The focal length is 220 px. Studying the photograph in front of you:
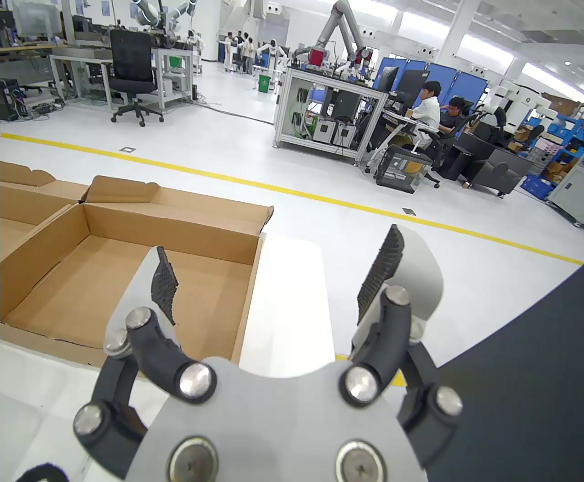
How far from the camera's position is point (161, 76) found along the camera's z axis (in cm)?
289.2

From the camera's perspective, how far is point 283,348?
11.98 inches

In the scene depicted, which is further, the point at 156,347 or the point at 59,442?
the point at 59,442

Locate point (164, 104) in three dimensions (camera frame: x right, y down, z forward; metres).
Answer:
(-1.791, -2.056, 3.394)

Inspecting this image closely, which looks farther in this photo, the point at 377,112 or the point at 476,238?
the point at 377,112

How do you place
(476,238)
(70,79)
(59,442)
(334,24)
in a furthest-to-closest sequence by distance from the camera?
(70,79)
(334,24)
(476,238)
(59,442)

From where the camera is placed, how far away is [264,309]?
34.4 cm

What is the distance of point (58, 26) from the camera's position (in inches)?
110.26

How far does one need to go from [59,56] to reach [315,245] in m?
4.388

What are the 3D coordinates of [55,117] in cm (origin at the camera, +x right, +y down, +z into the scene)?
(-271.4, -144.9, 253.0)

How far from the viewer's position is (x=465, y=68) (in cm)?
508.4

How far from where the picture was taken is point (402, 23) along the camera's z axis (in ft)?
16.312

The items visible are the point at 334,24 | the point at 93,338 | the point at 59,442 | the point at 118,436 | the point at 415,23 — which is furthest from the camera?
the point at 415,23

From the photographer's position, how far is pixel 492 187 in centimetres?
334.2

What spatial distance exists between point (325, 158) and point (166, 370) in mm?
3215

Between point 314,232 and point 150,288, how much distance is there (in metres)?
1.631

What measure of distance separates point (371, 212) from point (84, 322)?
218.0 centimetres

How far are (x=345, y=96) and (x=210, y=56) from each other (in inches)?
174.56

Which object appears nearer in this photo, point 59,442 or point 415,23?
point 59,442

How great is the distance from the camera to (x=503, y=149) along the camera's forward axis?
2997mm

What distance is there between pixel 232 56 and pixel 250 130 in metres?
4.036

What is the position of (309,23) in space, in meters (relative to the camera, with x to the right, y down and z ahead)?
(0.723, -4.848, 4.732)

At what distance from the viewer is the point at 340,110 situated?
3110 mm
